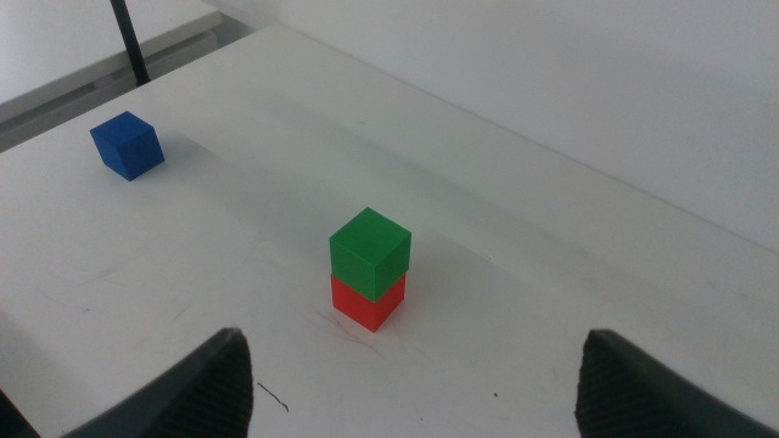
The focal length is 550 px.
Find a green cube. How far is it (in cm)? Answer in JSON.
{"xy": [371, 242], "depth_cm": 45.2}
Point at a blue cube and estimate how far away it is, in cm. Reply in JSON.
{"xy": [125, 135], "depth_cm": 60.9}
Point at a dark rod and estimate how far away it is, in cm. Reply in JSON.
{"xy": [136, 68], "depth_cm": 81.6}
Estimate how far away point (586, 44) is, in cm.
60.5
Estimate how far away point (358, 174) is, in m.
0.662
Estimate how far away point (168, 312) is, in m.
0.523
